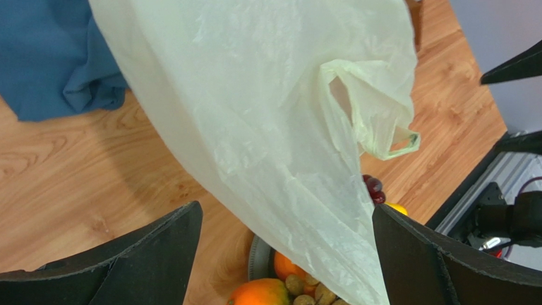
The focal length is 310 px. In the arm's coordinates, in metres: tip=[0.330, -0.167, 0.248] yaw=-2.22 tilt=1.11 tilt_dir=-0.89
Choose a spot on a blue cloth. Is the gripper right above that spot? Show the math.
Blue cloth: at (51, 70)
Spot straight below the gripper: (237, 214)
Offset right in the picture ≈ -0.152 m
Offset up in the picture ≈ 0.134 m
Picture right, in the arm's axes = (cos(yaw), sin(yaw)) = (cos(-2.22), sin(-2.22)) = (-0.605, -0.797)
Picture up, in the arm's axes = (-sin(yaw), cos(yaw)) = (0.797, -0.605)
Move = offset right × picture right + offset up × picture up = -0.152 × (-0.605, -0.797) + 0.134 × (0.797, -0.605) = (0.199, 0.040) m
Goal = tip + move = (0.330, -0.167) + (0.199, 0.040) = (0.529, -0.127) m
Distance to move = √(0.199² + 0.040²) = 0.203 m
Lined up (within 0.02 m)? 0.203 ≥ 0.02, so no
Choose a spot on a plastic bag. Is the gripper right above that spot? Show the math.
Plastic bag: at (237, 65)
Spot straight below the gripper: (237, 214)
Offset right in the picture ≈ -0.002 m
Offset up in the picture ≈ 0.123 m
Picture right, in the arm's axes = (cos(yaw), sin(yaw)) = (cos(-2.22), sin(-2.22)) = (-0.605, -0.797)
Picture up, in the arm's axes = (-sin(yaw), cos(yaw)) = (0.797, -0.605)
Move = offset right × picture right + offset up × picture up = -0.002 × (-0.605, -0.797) + 0.123 × (0.797, -0.605) = (0.099, -0.073) m
Goal = tip + move = (0.330, -0.167) + (0.099, -0.073) = (0.429, -0.240) m
Distance to move = √(0.099² + (-0.073)²) = 0.123 m
Lined up (within 0.02 m)? 0.123 ≥ 0.02, so no
